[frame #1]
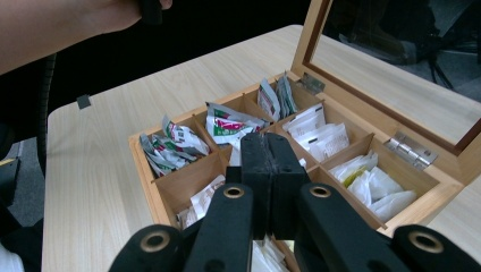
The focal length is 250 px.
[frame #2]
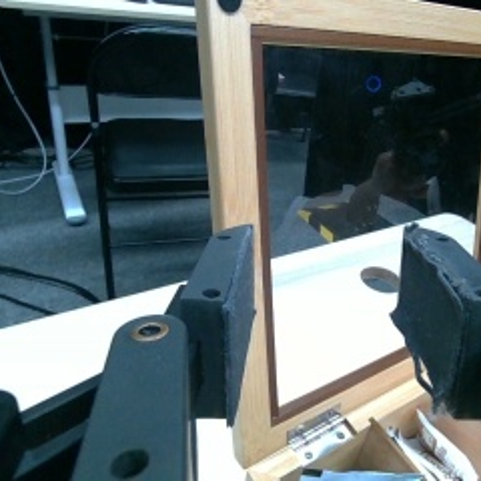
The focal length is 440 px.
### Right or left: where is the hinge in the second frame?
right

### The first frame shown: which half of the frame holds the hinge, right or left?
right

